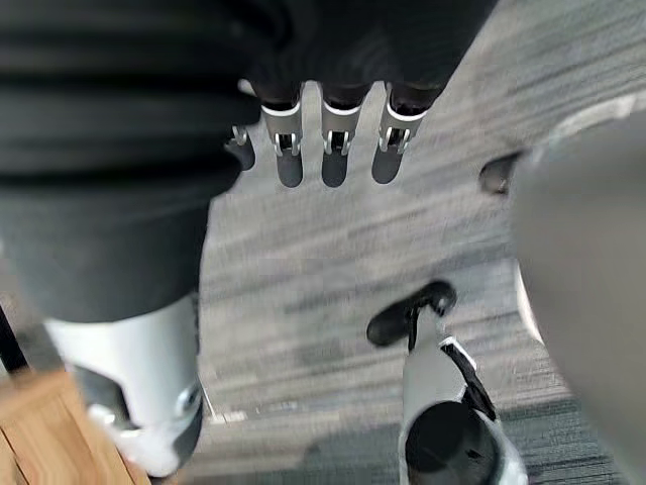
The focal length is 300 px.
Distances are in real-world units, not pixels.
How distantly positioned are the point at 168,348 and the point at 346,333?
1.864ft

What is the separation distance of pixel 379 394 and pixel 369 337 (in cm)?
12.0

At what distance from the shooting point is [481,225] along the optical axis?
1.775ft

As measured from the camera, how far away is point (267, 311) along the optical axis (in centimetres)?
65.7

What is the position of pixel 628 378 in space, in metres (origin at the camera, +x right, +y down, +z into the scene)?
(0.138, 0.055, 0.131)

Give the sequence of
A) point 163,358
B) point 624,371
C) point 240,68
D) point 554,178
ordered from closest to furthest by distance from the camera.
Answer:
point 240,68
point 163,358
point 624,371
point 554,178

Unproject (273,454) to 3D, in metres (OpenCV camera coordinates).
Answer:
(-0.095, 0.450, 0.686)

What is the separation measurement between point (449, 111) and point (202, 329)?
675 mm

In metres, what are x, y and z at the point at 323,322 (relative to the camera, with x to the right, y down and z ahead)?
(0.017, 0.141, 0.629)

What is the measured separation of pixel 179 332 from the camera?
0.078m

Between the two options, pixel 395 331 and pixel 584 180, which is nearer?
pixel 584 180

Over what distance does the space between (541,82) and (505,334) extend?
43.3 centimetres

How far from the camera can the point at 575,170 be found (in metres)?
0.166

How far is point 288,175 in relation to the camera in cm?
18.2

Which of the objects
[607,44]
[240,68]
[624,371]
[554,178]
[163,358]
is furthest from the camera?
[607,44]

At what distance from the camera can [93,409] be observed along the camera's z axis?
79 mm

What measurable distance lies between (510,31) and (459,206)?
0.296m

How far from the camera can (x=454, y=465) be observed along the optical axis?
0.241 m

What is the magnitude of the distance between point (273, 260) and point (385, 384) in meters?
0.338

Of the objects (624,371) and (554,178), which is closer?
(624,371)

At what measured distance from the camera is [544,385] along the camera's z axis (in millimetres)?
538

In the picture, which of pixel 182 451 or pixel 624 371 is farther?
pixel 624 371

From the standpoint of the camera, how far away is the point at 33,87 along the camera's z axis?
38 millimetres
